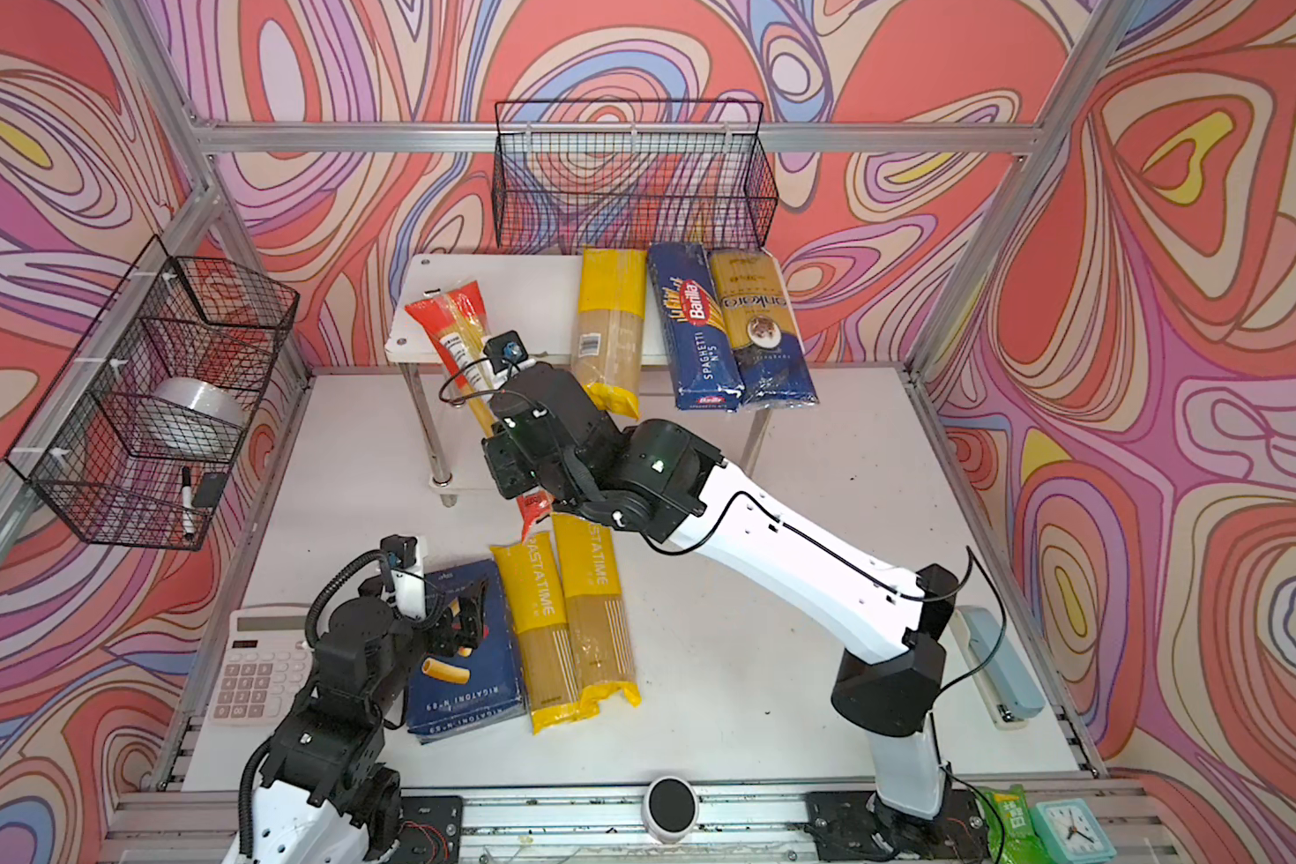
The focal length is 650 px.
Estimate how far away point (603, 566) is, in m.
0.948
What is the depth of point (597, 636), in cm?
87.1
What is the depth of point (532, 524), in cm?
68.1
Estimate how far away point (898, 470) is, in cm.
110.3
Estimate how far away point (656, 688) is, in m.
0.867
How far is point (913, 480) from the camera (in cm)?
108.8
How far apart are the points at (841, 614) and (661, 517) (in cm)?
14.6
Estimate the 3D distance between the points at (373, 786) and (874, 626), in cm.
51.6
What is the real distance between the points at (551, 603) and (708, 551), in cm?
46.7
